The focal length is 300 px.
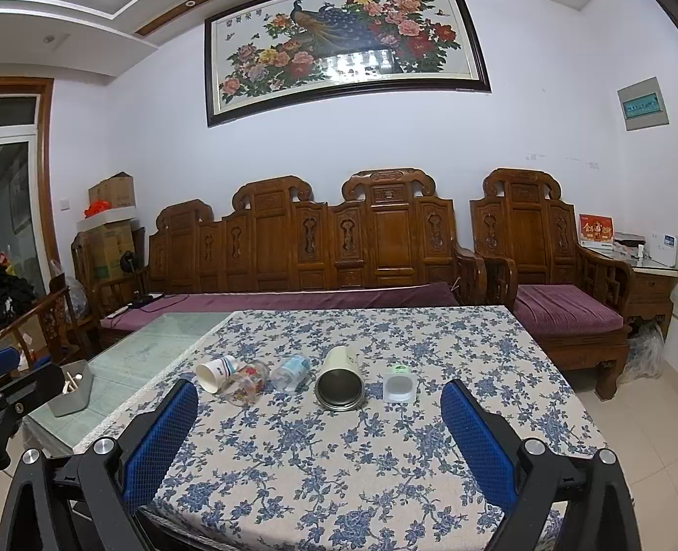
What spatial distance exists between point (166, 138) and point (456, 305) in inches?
89.12

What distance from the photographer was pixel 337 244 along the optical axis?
171.2cm

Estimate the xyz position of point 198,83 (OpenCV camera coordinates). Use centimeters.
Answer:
(-99.6, -145.0, 170.3)

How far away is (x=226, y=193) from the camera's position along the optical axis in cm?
186.7

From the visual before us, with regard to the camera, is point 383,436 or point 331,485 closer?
point 331,485

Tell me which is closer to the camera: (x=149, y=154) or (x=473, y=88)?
(x=473, y=88)

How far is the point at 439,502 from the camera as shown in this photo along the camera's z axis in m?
0.297

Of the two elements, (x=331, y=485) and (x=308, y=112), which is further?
(x=308, y=112)

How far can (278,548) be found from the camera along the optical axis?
260 millimetres

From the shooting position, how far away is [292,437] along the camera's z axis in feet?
1.491

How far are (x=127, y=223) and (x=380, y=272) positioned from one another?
6.359 ft

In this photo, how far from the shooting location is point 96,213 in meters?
1.692

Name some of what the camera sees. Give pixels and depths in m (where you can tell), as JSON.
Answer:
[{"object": "white paper cup", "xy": [215, 372], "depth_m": 0.584}, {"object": "cream steel-lined tumbler", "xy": [340, 378], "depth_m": 0.520}, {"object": "small white cup", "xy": [399, 386], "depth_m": 0.525}, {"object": "clear plastic cup", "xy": [291, 372]}]

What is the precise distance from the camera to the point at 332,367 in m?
0.520

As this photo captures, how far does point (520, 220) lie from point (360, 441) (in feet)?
5.128

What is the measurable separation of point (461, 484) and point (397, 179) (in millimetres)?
1545

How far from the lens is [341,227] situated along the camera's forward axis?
1.704 metres

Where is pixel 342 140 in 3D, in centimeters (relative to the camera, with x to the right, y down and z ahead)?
(3.2, -80.0, 165.6)
